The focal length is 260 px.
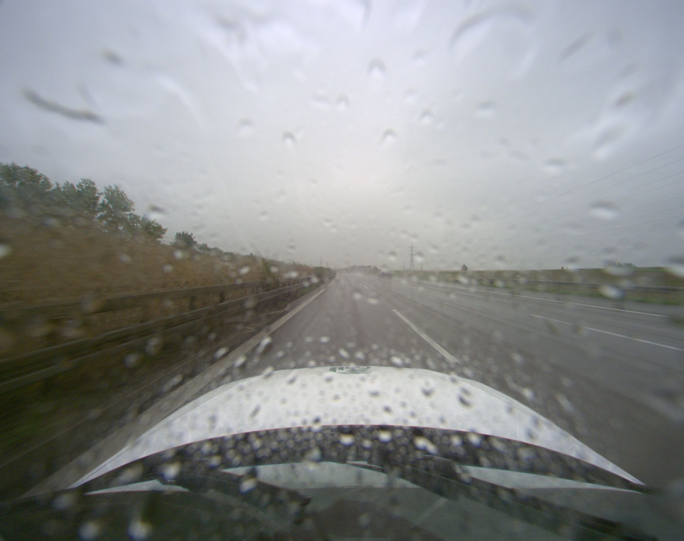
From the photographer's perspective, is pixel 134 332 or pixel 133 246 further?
pixel 133 246

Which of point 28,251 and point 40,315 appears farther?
point 28,251

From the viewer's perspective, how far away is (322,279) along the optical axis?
91.9 ft

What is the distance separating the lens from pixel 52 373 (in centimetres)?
266

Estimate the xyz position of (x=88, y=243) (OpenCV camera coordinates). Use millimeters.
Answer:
(-3611, -355, 3570)

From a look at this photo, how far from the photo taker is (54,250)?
3.21 meters

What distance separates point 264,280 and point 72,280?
7009 mm

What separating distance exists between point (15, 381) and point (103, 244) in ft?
6.71

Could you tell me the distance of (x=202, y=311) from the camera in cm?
531

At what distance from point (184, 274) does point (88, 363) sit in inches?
103

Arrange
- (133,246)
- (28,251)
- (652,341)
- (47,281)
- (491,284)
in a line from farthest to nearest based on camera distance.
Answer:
(491,284) → (652,341) → (133,246) → (47,281) → (28,251)

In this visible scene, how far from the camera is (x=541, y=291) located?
18.2 metres

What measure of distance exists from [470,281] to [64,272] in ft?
104

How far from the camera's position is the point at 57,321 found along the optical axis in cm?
281

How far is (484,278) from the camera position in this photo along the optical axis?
87.8ft

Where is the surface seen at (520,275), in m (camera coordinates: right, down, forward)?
(14.59, 0.57, 21.44)

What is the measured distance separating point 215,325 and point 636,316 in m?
12.5

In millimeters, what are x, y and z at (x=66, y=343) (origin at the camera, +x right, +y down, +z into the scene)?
(-2952, 774, 2695)

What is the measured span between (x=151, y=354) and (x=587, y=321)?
10.3m

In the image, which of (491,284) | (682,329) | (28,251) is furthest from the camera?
(491,284)

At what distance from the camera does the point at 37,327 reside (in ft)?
9.20

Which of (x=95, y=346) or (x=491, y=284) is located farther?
(x=491, y=284)

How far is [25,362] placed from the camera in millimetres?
2352
